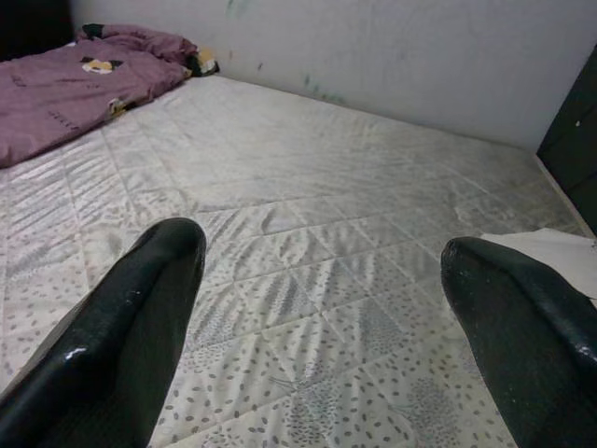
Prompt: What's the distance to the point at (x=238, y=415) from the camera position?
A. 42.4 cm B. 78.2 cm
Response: A. 42.4 cm

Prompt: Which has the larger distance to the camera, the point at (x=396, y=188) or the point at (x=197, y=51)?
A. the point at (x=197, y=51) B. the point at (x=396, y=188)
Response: A. the point at (x=197, y=51)

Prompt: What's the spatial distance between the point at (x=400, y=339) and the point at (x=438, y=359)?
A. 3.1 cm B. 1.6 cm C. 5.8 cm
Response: C. 5.8 cm

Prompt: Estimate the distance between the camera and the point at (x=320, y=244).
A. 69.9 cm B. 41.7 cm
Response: A. 69.9 cm

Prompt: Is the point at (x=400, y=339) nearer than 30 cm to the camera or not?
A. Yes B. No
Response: B. No

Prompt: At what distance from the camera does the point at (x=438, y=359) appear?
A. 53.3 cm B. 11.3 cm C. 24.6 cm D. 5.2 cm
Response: A. 53.3 cm

